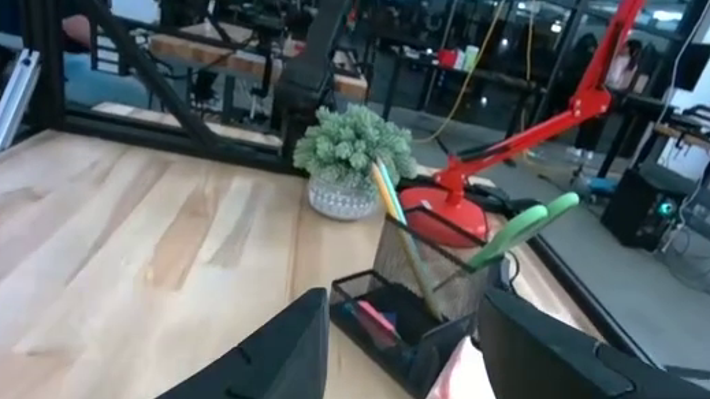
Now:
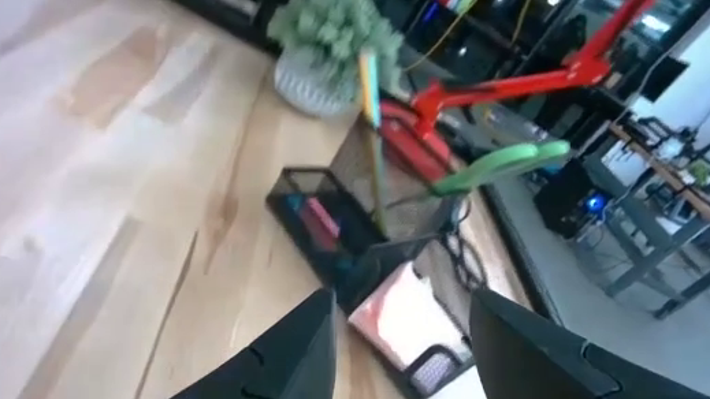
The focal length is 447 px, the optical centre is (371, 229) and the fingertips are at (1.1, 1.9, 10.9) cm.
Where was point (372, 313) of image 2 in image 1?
[442, 396]
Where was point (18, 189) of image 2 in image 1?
[125, 361]
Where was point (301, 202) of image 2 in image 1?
[355, 307]
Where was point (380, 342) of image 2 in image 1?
out of view
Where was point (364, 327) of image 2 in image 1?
out of view
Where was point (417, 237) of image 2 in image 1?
[469, 311]
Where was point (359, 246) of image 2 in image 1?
[417, 334]
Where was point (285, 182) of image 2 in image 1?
[336, 293]
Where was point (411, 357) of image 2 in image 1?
out of view
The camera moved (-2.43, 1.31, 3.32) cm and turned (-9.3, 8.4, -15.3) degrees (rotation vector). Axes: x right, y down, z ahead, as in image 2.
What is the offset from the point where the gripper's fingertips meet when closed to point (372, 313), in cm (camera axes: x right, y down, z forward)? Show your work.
Same point in image 1: (442, 396)
Lens distortion: small
With the camera's turn undone = (442, 396) rotated by (9.3, -8.4, 15.3) degrees = (340, 321)
Disparity in x = 340 - 372 = -32 px
Pixels from centre = 340 - 371 = -31 px
Depth = (focal length · move right - pixels from centre · move ahead) / disparity = (447 · (-2.43) - (-31) · 3.32) / (-32) = (-1086.21 - (-102.92)) / (-32) = -983.29 / (-32) = 30.7 cm
Right of the camera = (x - centre x) · depth / focal length = (372 - 371) · 30.7 / 447 = 0.1 cm
Down from the camera = (y - centre y) · depth / focal length = (313 - 229) · 30.7 / 447 = 5.8 cm
From the fingertips = (right, down, depth) - fingertips = (0.1, 5.8, 30.7) - (1.1, 1.9, 10.9) = (-1.0, 3.9, 19.8) cm
Between the fingers? no
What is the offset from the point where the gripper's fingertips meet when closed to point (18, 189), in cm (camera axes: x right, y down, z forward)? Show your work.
Same point in image 1: (125, 361)
Lens distortion: small, but there's too little parallax to triangulate reliably
Estimated depth ≈ 25.7 cm
Right of the camera ≈ -20.6 cm
Down from the camera ≈ -2.3 cm
From the fingertips = (right, down, depth) - fingertips = (-20.6, -2.3, 25.7) - (1.1, 1.9, 10.9) = (-21.7, -4.2, 14.8) cm
Between the fingers? no
